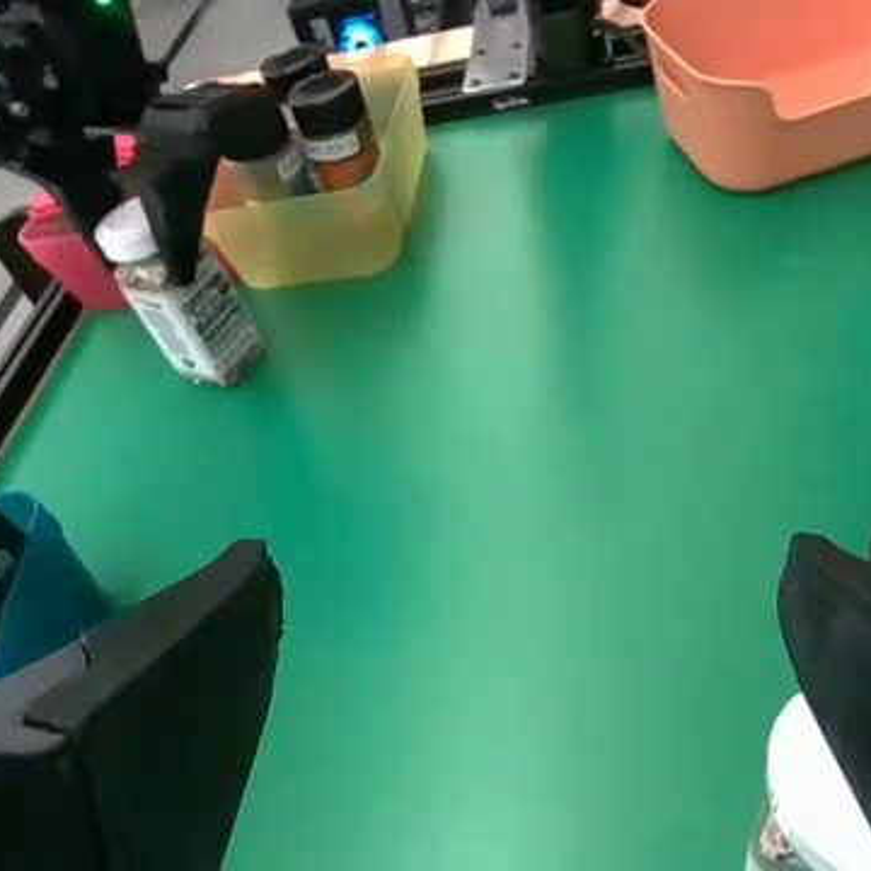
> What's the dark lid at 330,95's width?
Probably around 4.1 cm.
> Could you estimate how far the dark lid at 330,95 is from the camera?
45.7 cm or so.
